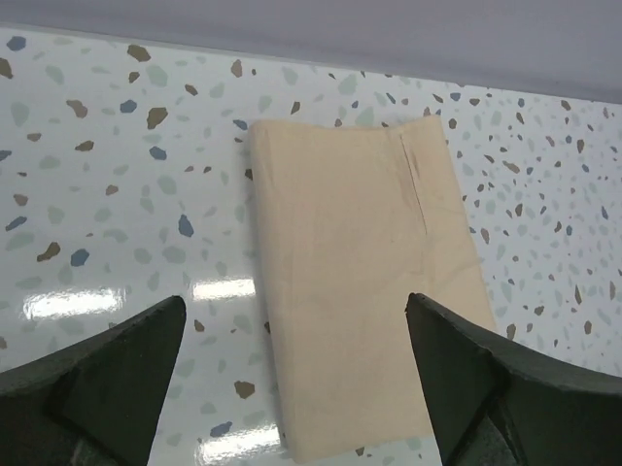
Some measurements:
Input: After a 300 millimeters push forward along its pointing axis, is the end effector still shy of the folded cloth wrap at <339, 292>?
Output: Nope
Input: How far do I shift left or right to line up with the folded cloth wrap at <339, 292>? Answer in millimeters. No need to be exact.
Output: Right 30 millimeters
